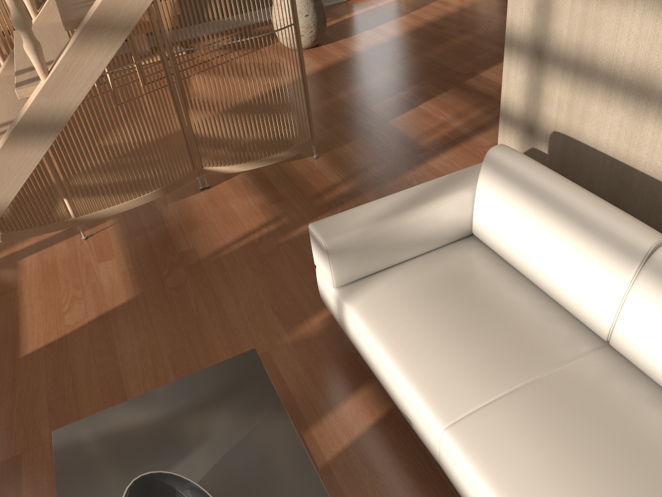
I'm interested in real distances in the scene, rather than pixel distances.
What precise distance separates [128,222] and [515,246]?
2293 mm

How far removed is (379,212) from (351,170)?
58.5 inches

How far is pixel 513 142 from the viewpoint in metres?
2.65

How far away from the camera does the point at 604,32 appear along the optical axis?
6.52 ft

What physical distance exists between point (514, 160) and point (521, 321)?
0.57 meters

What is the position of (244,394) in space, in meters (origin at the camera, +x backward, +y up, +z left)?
(-1.88, -0.48, 0.28)

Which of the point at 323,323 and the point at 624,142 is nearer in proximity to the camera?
the point at 624,142

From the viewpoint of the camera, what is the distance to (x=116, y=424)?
1.84 metres

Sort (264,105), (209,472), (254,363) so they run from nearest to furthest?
(209,472), (254,363), (264,105)

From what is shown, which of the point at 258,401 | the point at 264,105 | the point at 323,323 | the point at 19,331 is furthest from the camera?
the point at 264,105

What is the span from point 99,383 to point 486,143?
2.63 m

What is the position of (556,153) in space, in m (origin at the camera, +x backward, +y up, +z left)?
(-2.41, 0.40, -0.95)

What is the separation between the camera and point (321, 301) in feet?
8.67

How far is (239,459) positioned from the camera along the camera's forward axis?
1.69 meters

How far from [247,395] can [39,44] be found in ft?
4.18

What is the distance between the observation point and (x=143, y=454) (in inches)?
68.5

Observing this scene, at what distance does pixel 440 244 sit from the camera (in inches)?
87.9

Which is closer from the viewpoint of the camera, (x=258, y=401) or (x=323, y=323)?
(x=258, y=401)

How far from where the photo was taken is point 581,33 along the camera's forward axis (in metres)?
2.08

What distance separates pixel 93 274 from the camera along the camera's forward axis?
9.87 feet

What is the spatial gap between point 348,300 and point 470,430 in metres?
0.66

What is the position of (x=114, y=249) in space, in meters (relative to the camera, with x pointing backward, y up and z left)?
(-3.17, -0.01, 1.20)

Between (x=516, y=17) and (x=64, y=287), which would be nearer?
(x=516, y=17)
